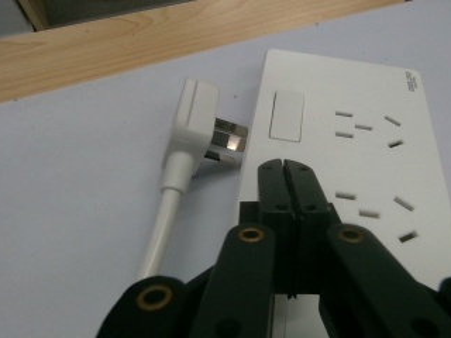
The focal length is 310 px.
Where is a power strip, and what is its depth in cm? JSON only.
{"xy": [341, 120], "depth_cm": 14.2}
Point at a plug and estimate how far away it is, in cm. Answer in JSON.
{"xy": [199, 130], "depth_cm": 12.4}
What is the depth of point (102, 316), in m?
0.115
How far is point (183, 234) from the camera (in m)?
0.135
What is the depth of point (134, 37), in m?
0.241
